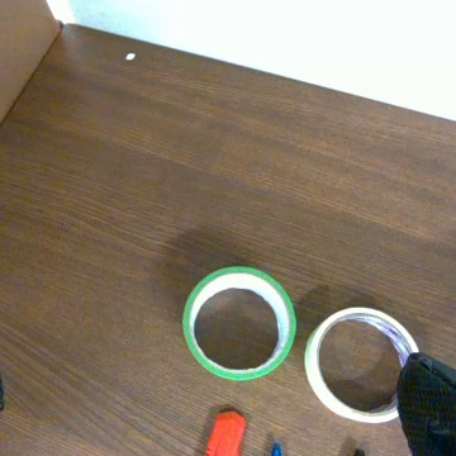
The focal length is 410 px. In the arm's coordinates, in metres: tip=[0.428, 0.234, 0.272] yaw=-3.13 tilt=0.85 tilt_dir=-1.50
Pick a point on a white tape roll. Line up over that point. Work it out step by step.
White tape roll: pixel (359, 314)
Going straight down, the gripper lands at: (220, 392)
Error right in the picture ≈ 0.121 m
Error up in the picture ≈ 0.065 m
Picture right, in the arm's axes = (cos(yaw), sin(yaw)) = (cos(-3.13), sin(-3.13)) = (-1.000, -0.012)
Picture up, in the arm's axes = (-sin(yaw), cos(yaw)) = (0.012, -1.000)
Move = error right × picture right + error up × picture up = 0.121 × (-1.000, -0.012) + 0.065 × (0.012, -1.000) = (-0.120, -0.066) m
Target = tip + move = (0.428, 0.234) + (-0.120, -0.066) = (0.308, 0.168) m
Distance to move = √((-0.120)² + (-0.066)²) = 0.137 m
Lined up already (within 0.02 m)? 0.137 ≥ 0.02, so no
